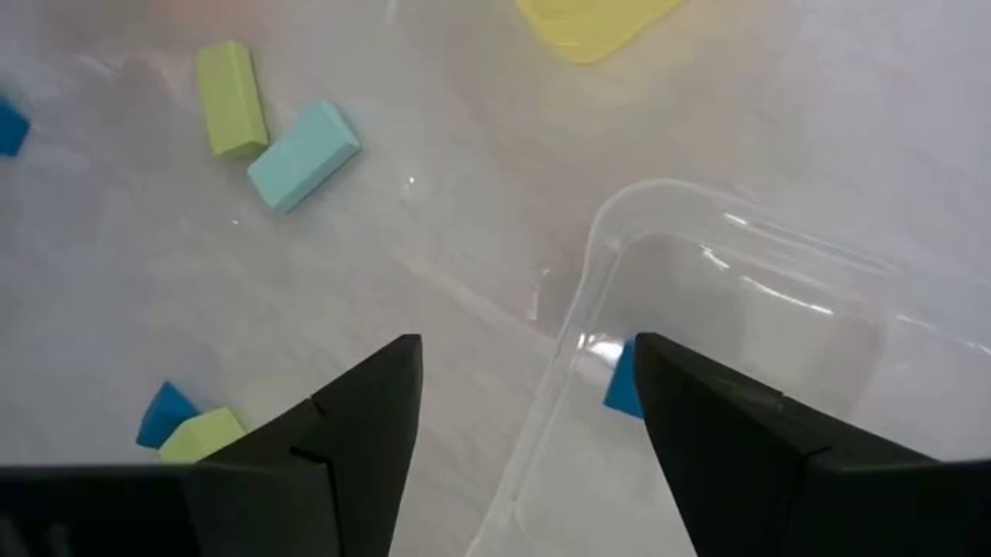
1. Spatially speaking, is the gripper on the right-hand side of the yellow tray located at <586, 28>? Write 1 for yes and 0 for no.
0
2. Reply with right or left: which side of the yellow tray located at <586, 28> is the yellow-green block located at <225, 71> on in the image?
left
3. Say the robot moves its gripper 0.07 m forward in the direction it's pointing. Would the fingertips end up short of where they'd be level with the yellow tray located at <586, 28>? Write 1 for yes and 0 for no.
1
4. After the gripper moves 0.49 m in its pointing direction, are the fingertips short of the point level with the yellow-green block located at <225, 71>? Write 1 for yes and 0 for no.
0
